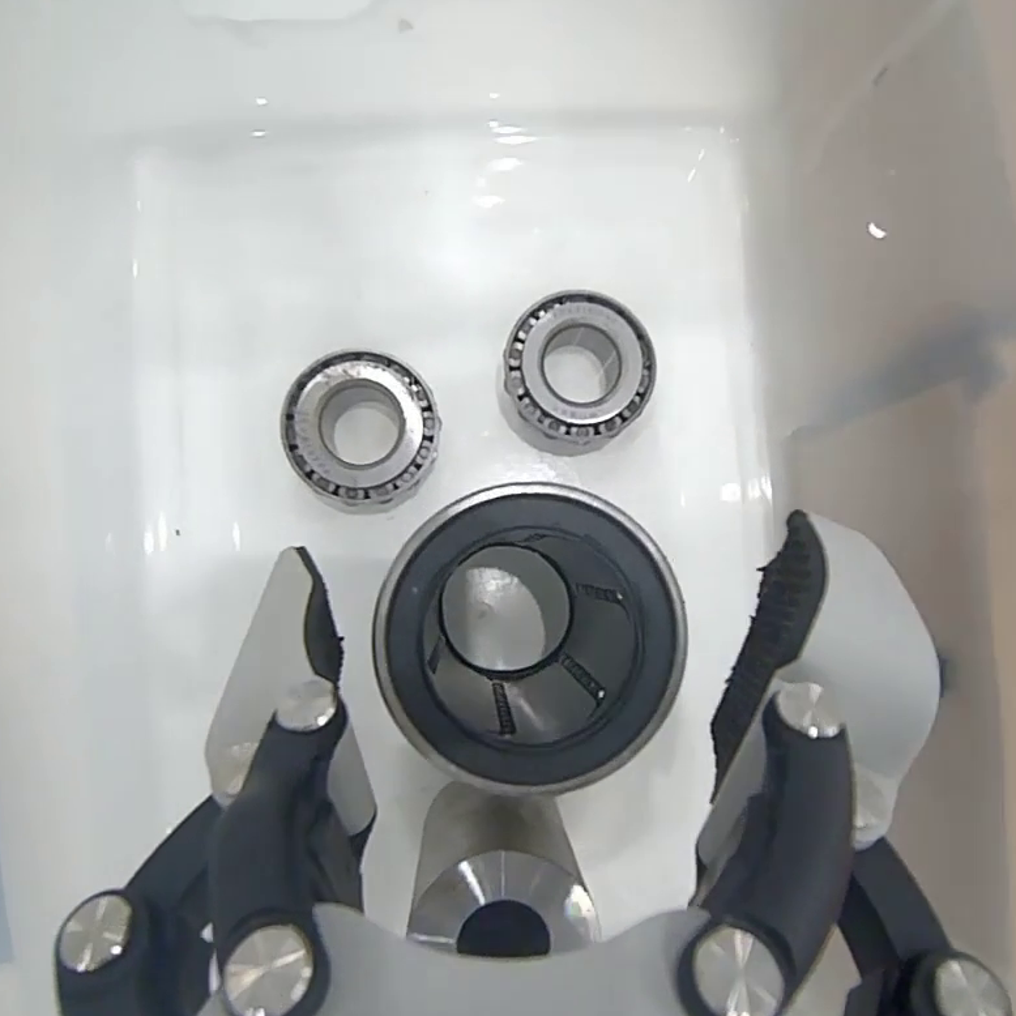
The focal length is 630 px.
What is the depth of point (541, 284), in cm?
17.1
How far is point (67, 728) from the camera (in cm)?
15.9
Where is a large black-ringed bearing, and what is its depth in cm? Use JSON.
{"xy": [624, 602], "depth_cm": 10.9}
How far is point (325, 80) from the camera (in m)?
0.15
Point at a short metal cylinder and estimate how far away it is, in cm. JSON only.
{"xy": [496, 886], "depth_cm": 11.7}
